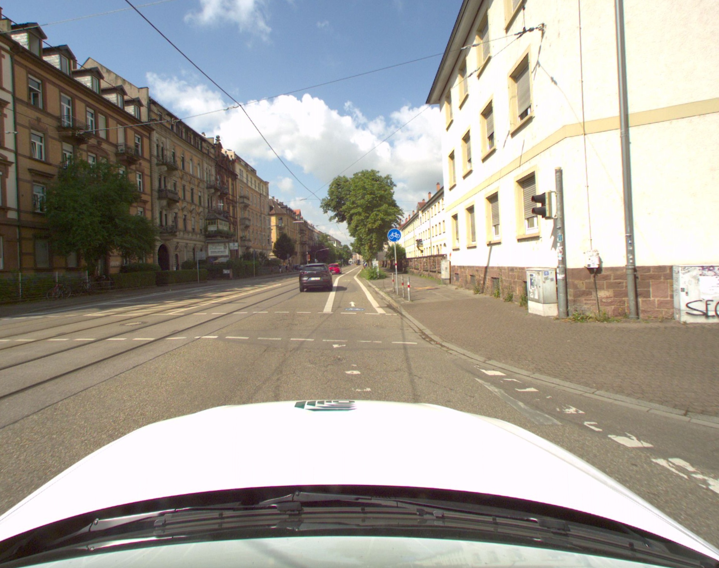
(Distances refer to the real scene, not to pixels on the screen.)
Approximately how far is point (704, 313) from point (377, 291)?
1379 centimetres

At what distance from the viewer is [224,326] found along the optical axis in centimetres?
897

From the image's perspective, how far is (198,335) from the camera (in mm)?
7746

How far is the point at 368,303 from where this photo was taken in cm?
1420

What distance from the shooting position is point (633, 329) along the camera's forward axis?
712 cm

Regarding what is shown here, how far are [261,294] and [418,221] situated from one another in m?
57.6

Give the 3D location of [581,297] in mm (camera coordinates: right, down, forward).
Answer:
(4595, 258, 8380)

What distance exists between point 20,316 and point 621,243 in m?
19.7

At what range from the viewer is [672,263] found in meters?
7.81

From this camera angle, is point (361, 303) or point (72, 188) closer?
point (361, 303)

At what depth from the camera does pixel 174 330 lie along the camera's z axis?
8592 millimetres

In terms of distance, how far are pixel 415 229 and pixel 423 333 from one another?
235ft

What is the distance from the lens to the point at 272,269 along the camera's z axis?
6080 cm

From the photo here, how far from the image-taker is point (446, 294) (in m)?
14.5

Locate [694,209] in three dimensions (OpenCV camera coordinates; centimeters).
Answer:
(630, -143, 772)

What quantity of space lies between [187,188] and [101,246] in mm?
22560

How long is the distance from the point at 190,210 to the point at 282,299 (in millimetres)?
34631

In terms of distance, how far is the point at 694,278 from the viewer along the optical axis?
7496mm

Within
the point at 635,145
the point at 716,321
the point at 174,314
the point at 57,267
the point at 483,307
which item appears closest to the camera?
the point at 716,321

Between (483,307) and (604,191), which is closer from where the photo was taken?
(604,191)

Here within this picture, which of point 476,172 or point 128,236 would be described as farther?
point 128,236

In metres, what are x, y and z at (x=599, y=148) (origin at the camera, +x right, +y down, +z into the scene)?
(4.92, -2.80, 8.09)

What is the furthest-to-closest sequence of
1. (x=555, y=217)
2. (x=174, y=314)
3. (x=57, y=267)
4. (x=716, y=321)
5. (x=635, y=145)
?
1. (x=57, y=267)
2. (x=174, y=314)
3. (x=555, y=217)
4. (x=635, y=145)
5. (x=716, y=321)
